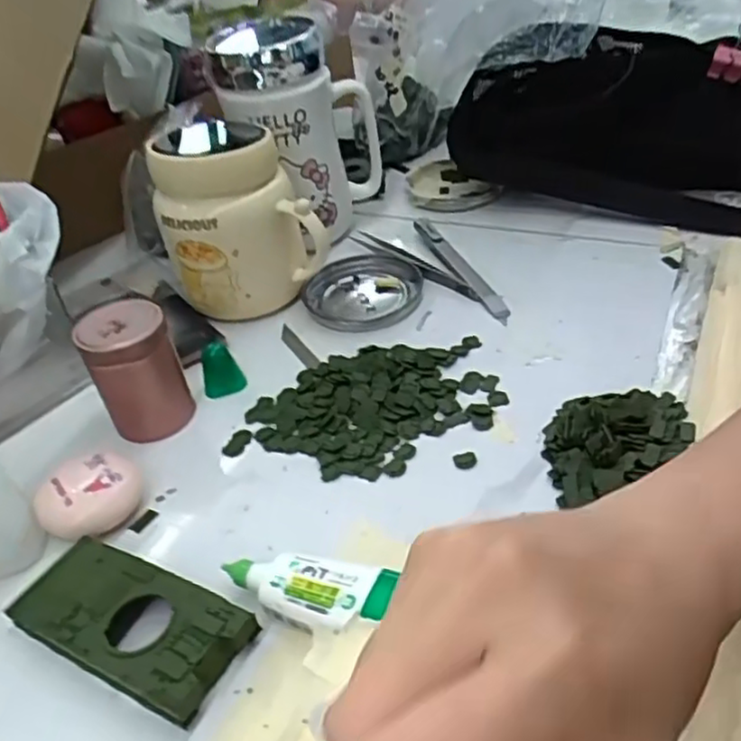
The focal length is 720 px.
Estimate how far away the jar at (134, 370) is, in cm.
38.2
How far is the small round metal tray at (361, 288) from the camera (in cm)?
48.3
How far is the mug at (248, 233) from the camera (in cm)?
46.3
